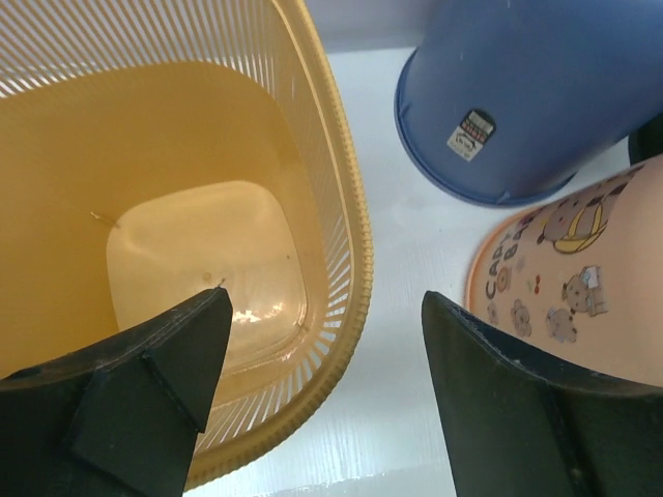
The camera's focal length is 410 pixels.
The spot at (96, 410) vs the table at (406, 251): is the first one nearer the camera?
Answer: Yes.
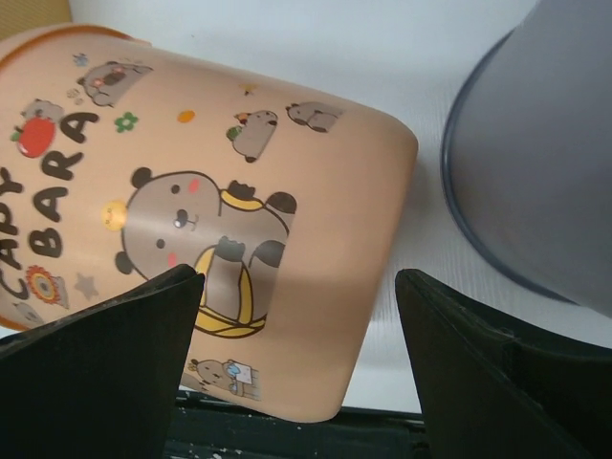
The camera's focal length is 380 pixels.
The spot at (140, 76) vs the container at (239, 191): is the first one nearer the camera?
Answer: No.
